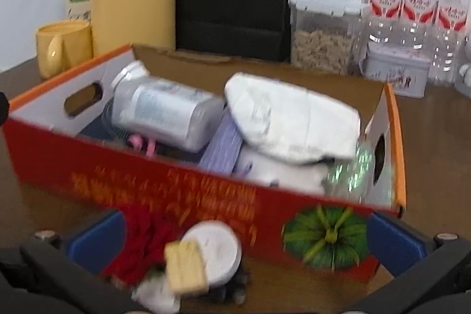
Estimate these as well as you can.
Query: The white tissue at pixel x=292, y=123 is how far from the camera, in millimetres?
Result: 279
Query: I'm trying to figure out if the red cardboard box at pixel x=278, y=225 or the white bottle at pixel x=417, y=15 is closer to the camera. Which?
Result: red cardboard box
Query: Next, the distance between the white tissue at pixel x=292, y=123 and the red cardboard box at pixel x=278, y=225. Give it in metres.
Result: 0.085
